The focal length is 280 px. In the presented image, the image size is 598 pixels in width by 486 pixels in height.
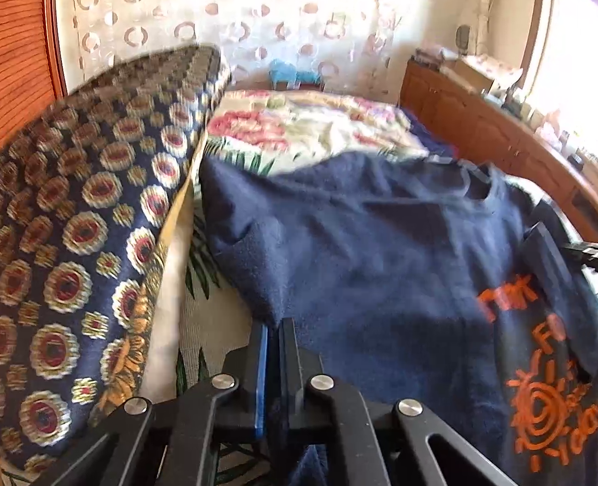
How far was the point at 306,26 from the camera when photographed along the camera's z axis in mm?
1411

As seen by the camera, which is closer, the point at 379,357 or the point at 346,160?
the point at 379,357

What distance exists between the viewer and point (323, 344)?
12.4 cm

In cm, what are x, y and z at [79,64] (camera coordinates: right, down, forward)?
(-134.1, -117.8, 111.2)

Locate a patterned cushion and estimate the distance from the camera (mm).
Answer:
(51, 271), 60 mm

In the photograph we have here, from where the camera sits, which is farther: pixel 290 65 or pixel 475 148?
pixel 290 65

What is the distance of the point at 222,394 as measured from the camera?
65mm

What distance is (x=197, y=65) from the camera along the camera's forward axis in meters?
0.162

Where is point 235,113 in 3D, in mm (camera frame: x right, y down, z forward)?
(-211, -453, 898)

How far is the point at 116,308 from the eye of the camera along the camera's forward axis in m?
0.070

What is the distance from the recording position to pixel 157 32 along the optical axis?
3.877 feet

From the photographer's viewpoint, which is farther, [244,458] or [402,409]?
[244,458]

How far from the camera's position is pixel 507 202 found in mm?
256

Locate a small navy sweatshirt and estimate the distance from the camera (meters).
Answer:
[372, 249], 0.171 meters

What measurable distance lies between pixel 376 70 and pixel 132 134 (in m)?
2.075

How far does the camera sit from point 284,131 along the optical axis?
33.65 inches

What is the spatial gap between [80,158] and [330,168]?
16.9 centimetres

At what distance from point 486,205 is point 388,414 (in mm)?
251

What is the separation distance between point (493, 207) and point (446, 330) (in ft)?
0.589
